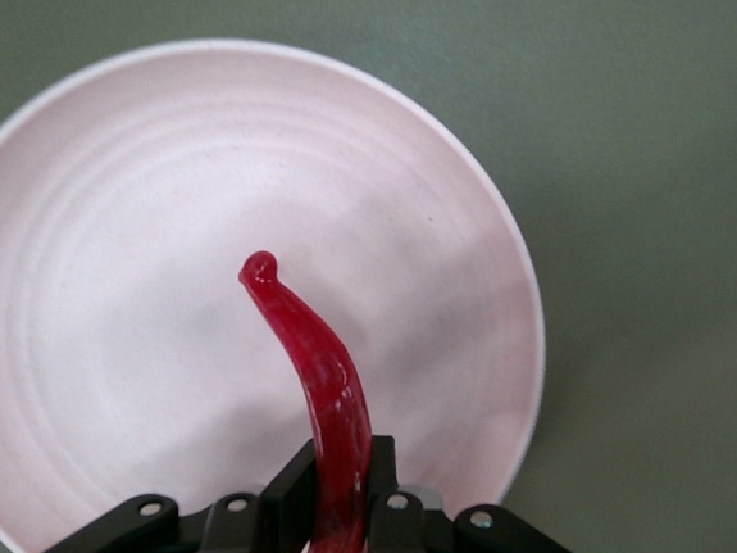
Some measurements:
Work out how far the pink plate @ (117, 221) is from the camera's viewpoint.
170 mm
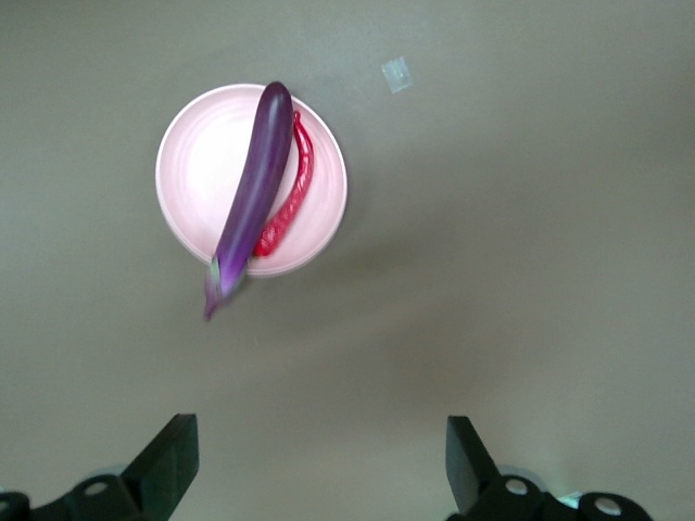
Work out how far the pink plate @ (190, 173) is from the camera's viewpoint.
446 mm
